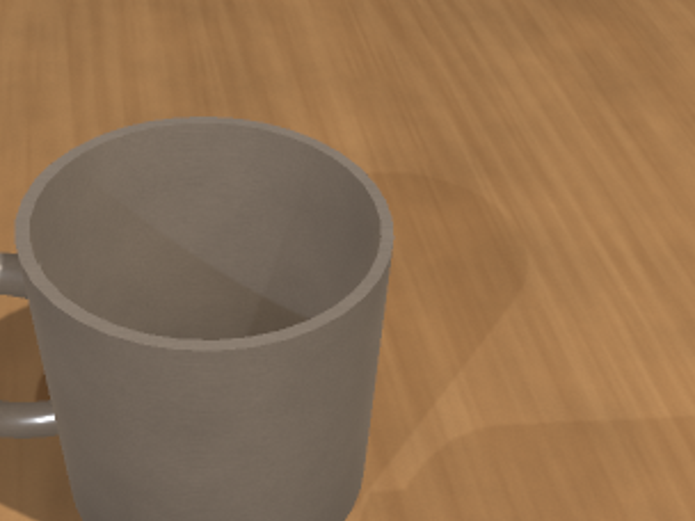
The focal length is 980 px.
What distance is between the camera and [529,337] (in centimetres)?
33.9

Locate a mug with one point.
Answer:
(190, 266)

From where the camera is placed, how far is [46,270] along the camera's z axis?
244 millimetres

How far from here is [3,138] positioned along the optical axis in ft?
1.322

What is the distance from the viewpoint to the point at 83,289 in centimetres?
26.9

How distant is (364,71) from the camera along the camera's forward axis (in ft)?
1.522

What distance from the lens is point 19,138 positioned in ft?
1.324

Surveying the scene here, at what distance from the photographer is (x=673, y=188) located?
414 millimetres
